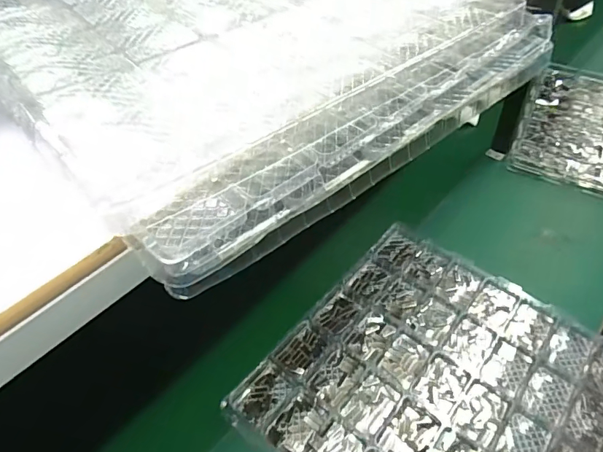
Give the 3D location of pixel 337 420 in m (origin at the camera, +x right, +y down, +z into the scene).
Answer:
(0.058, 0.299, 0.670)

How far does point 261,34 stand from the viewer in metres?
0.495

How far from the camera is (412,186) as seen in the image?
1.028 m

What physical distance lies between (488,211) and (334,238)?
1.249 ft

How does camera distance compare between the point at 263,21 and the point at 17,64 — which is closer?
the point at 17,64

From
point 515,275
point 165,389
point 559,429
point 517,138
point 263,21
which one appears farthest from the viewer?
point 517,138

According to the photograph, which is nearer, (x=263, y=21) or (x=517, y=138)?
(x=263, y=21)

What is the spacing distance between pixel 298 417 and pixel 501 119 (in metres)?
0.822

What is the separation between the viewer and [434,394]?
2.238 ft

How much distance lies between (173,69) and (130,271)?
0.669 ft

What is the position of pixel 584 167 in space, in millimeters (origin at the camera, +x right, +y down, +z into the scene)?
(682, -141, 992)

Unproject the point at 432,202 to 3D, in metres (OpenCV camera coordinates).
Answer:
(0.319, -0.056, 1.025)

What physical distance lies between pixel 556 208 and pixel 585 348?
38.0cm

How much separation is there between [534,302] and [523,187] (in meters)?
0.351

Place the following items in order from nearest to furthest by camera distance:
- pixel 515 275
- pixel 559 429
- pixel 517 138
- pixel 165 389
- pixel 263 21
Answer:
pixel 263 21, pixel 559 429, pixel 165 389, pixel 515 275, pixel 517 138

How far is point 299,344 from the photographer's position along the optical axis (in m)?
0.761

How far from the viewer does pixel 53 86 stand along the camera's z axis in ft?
1.456

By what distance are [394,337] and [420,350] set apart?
4.9cm

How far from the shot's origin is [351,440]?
0.649m

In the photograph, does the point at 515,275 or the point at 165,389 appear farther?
the point at 515,275

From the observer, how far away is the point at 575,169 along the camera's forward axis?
99.1cm

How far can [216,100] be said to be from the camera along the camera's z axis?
0.417 metres

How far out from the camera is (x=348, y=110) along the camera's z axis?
1.380ft
